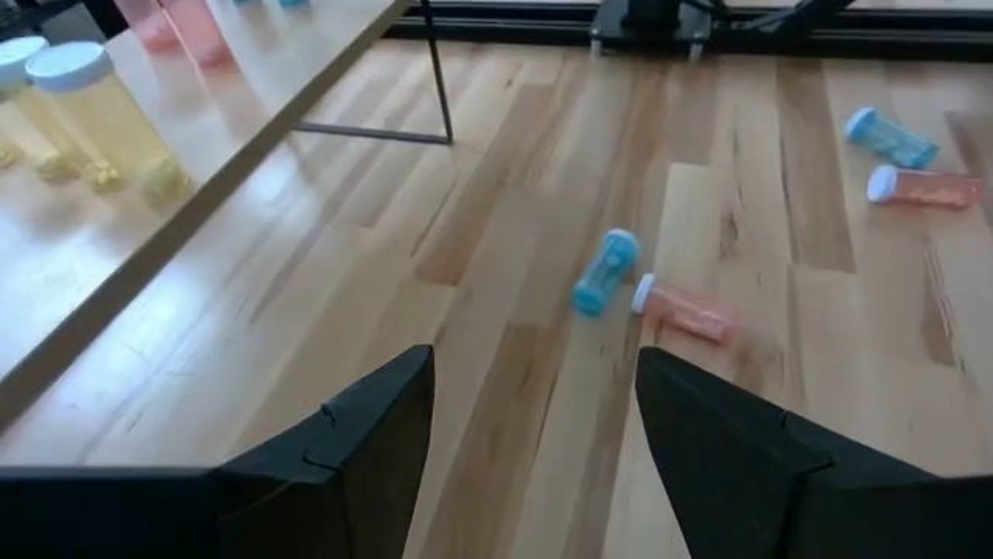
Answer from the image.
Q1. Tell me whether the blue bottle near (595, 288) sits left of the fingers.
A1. no

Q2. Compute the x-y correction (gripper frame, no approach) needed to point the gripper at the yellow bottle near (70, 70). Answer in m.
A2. 0.166 metres to the left; 0.066 metres up

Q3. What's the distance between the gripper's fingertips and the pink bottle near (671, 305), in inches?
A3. 9.1 inches

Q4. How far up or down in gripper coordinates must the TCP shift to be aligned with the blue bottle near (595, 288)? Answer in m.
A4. 0.061 metres down

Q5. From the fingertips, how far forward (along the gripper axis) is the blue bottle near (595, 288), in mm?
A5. 216 millimetres

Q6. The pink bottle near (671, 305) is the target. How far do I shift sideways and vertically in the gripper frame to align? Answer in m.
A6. 0.098 metres to the right; 0.066 metres down

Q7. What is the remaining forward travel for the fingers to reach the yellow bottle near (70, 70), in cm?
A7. 9.9 centimetres

